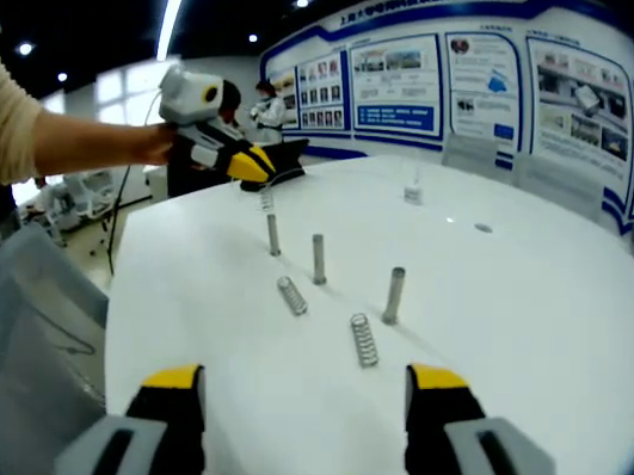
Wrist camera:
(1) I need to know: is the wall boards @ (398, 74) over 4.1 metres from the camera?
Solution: No
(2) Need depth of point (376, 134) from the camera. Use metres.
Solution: 2.58 metres
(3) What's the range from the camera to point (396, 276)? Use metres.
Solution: 0.20 metres
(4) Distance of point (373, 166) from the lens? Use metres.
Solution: 0.90 metres
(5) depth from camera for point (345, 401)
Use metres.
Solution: 0.15 metres
